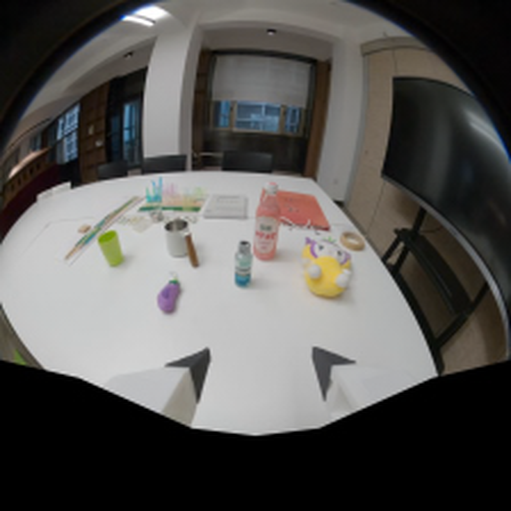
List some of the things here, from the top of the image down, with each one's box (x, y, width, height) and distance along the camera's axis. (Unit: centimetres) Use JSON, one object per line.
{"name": "black chair", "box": [221, 151, 53, 22], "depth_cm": 173.9}
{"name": "black chair", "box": [141, 155, 46, 18], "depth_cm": 152.6}
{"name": "black chair", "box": [98, 160, 30, 20], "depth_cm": 165.4}
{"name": "pink bottle", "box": [253, 182, 28, 78], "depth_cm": 48.7}
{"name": "red folder", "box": [276, 189, 55, 41], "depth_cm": 86.6}
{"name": "gray notebook", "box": [203, 194, 46, 25], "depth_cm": 82.5}
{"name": "metal cup", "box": [164, 219, 25, 39], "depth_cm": 50.9}
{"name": "green cup", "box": [98, 230, 25, 37], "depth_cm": 44.6}
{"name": "tape roll", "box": [340, 233, 25, 18], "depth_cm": 70.6}
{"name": "yellow plush toy", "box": [301, 237, 50, 60], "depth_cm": 46.2}
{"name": "small blue bottle", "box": [235, 242, 18, 45], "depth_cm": 43.4}
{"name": "purple eggplant toy", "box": [157, 278, 23, 35], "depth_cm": 41.4}

